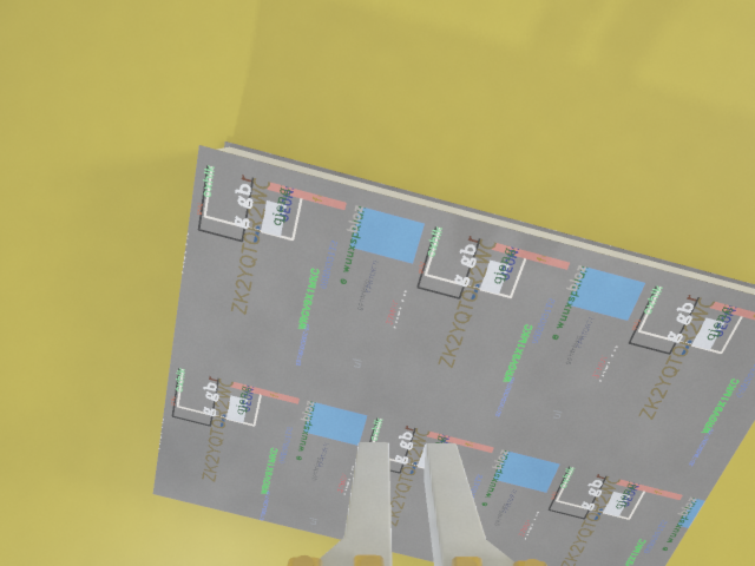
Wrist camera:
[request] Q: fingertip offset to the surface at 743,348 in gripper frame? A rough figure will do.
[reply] Right: 5 inches / up: 1 inch / forward: 1 inch.
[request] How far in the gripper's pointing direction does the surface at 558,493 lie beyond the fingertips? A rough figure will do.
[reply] Around 1 inch.
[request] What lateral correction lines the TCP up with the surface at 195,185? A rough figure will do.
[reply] Left: 3 inches.
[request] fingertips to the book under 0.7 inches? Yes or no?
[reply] No.
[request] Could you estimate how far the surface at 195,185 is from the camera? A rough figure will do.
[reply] Around 6 inches.
